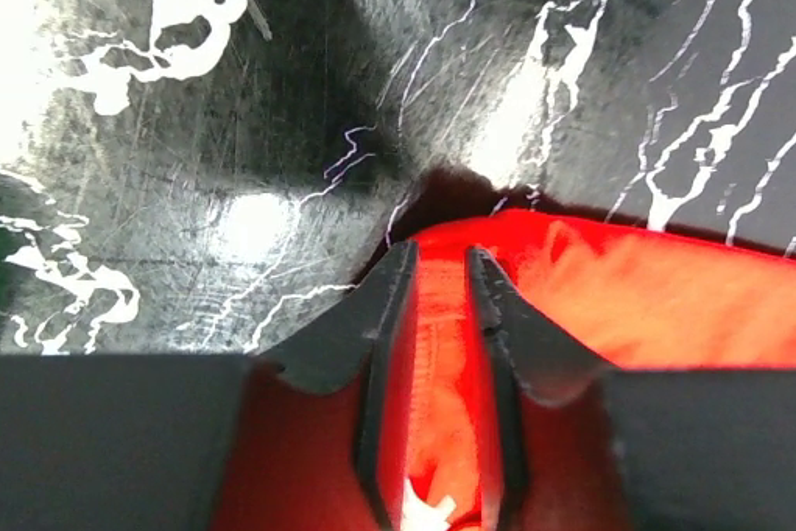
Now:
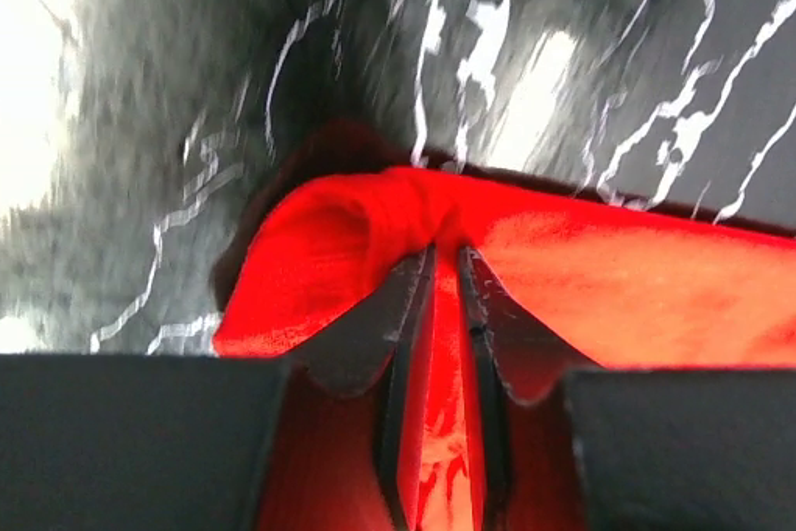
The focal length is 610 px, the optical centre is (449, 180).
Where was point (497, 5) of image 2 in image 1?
[587, 26]
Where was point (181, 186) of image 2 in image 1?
[324, 167]
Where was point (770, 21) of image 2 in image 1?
[791, 45]
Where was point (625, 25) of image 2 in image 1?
[681, 46]
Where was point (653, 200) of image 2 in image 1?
[688, 196]
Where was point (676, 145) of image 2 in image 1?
[711, 146]
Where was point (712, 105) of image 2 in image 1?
[741, 114]
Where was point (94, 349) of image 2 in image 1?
[226, 312]
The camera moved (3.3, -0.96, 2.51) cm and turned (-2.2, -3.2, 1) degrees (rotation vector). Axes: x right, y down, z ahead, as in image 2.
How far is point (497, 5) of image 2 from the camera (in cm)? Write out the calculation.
Same point in image 1: (587, 26)
Lens distortion: small
Without the rotation = (587, 26) rotated by (2.2, 3.2, -1) degrees = (622, -4)
Parallax in x = 622 - 497 = 125 px
Pixels from centre = 622 - 449 = 173 px
Depth = (focal length · move right - pixels from centre · move ahead) / parallax = (610 · 3.3 - 173 · 2.51) / 125 = (2013 - 434.23) / 125 = 1578.77 / 125 = 12.6 cm
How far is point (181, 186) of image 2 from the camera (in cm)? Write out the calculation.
Same point in image 1: (324, 167)
Lens distortion: small
Without the rotation = (324, 167) rotated by (2.2, 3.2, -1) degrees = (359, 146)
Parallax in x = 359 - 181 = 178 px
Pixels from centre = 359 - 449 = -90 px
Depth = (focal length · move right - pixels from centre · move ahead) / parallax = (610 · 3.3 - (-90) · 2.51) / 178 = (2013 - (-225.9)) / 178 = 2238.9 / 178 = 12.6 cm
